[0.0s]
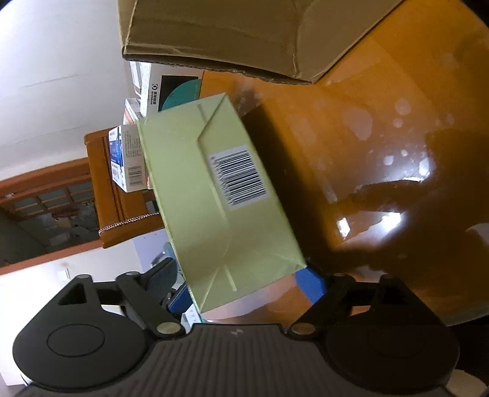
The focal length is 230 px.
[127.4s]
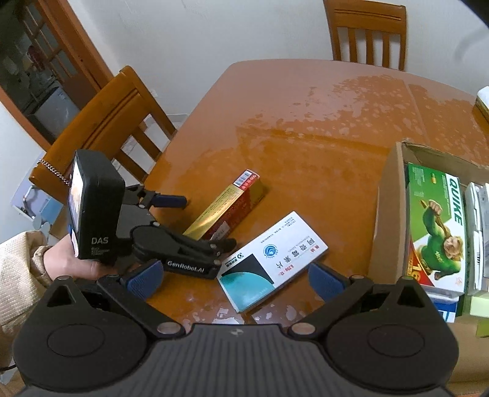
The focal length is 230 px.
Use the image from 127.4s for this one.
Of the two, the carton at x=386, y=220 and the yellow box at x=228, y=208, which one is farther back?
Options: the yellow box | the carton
the yellow box
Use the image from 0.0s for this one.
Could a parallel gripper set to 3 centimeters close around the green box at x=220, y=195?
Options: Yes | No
No
